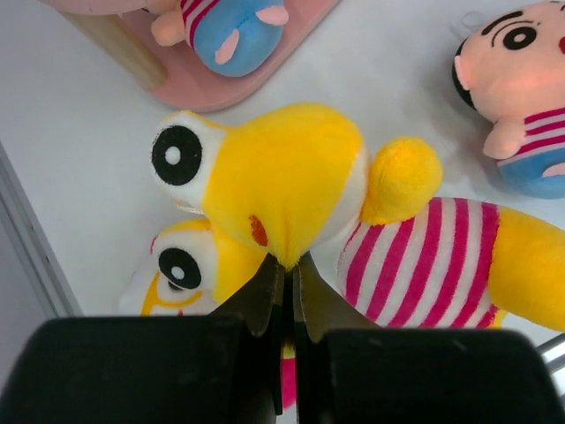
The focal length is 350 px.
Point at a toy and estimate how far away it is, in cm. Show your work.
Pixel: (234, 35)
Opposite edges: (155, 38), (280, 38)
Span in the image = 280 - 155 = 125 px
Physical span ≈ 10.9 cm
Distance from the camera = focal length * physical span / span in the image = 350 * 10.9 / 125 = 30.5 cm
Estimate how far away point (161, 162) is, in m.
0.142
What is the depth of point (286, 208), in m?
0.121
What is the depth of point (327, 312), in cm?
7.9
